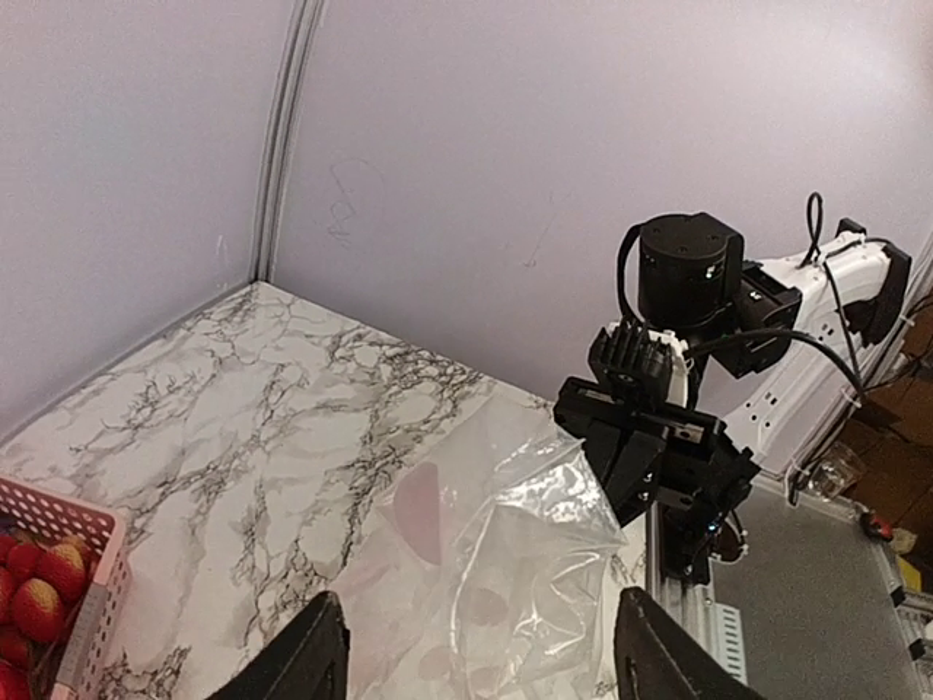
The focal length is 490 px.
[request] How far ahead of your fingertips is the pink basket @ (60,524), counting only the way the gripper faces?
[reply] Approx. 145 millimeters.
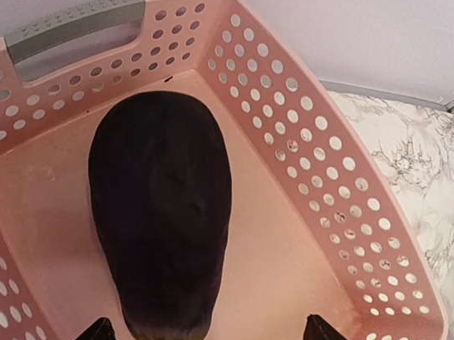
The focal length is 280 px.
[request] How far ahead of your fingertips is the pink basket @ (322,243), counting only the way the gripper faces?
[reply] Approx. 104 millimeters.
